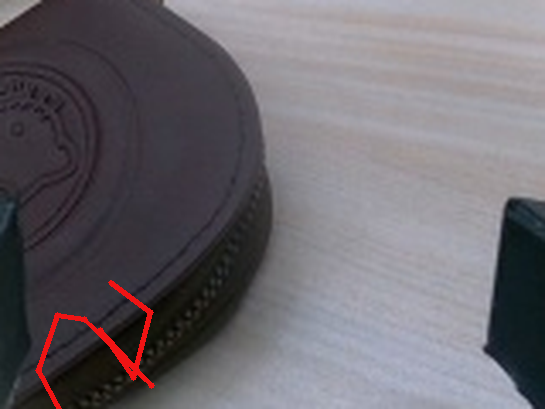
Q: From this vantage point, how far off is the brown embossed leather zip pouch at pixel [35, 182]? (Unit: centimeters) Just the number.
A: 14.4
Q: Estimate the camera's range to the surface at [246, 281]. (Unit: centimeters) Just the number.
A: 15.8
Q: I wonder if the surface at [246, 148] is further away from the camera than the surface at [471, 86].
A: No
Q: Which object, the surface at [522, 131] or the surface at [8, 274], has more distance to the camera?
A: surface at [522, 131]
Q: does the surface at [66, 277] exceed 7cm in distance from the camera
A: Yes
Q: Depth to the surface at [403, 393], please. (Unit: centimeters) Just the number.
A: 14.5
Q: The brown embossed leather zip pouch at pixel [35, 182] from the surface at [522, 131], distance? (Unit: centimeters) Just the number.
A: 10.7
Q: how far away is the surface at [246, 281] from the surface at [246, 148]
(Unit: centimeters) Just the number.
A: 3.1
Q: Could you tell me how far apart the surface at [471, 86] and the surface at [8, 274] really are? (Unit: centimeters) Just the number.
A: 12.7
